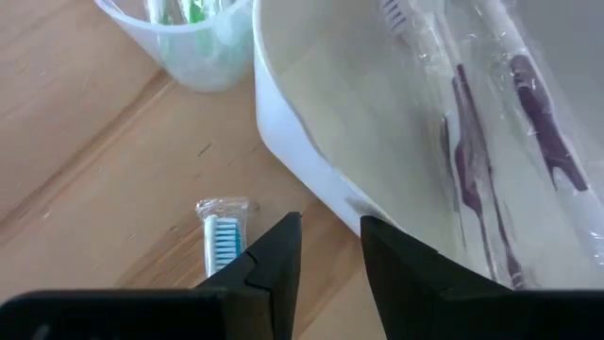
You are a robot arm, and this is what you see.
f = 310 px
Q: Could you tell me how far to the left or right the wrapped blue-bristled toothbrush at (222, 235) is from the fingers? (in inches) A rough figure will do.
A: left: 2
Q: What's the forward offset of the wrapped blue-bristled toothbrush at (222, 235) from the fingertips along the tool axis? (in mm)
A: 29
